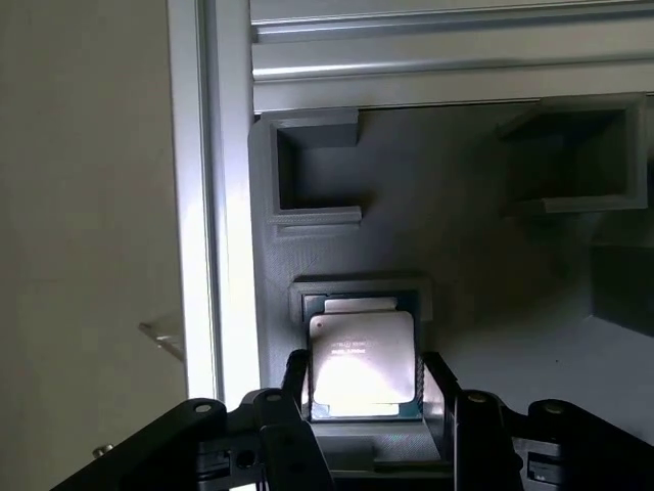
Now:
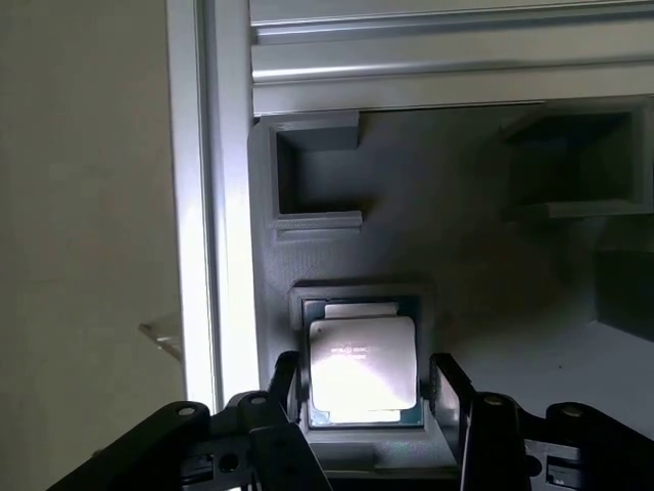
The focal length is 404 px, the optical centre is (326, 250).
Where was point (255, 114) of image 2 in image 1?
[256, 111]
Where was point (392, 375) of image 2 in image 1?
[391, 370]
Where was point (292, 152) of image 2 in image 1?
[292, 150]
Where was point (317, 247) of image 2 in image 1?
[317, 242]
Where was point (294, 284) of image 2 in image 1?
[294, 280]
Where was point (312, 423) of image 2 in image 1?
[312, 417]
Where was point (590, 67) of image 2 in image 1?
[586, 65]
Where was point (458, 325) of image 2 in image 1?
[456, 320]
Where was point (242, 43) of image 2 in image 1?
[243, 42]
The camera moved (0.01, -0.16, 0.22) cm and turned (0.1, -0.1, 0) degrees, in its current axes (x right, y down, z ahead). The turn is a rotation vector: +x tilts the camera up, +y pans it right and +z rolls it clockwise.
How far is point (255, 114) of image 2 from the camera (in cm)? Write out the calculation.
Match in image 1: (256, 111)
Lens distortion: small
With the camera's turn undone = (256, 111) rotated by (-0.1, 0.1, 0) degrees = (257, 112)
Shift in x = 257 - 255 = 2 px, too small to triangulate
Depth ≈ 17.7 cm
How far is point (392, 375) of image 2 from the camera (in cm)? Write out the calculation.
Match in image 1: (391, 370)
Lens distortion: small
With the camera's turn undone = (391, 370) rotated by (-0.1, 0.1, 0) degrees = (392, 371)
Shift in y = 371 - 375 = -4 px, too small to triangulate
Depth ≈ 15.7 cm
